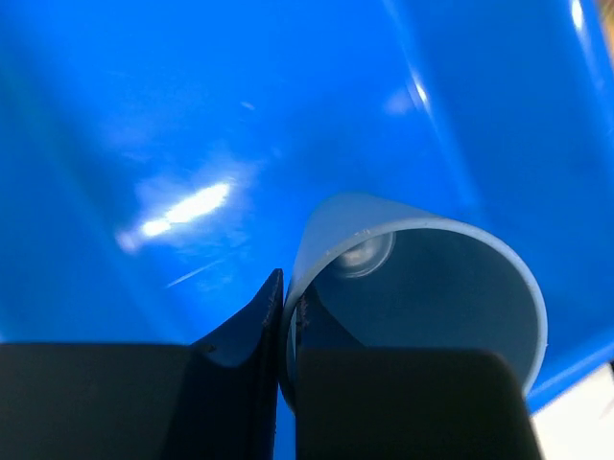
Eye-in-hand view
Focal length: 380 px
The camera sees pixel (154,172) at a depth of 12.2 inches.
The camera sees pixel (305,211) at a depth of 13.2 inches.
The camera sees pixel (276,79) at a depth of 12.3 inches.
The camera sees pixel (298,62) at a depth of 12.3 inches.
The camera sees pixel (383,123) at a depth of 13.1 inches.
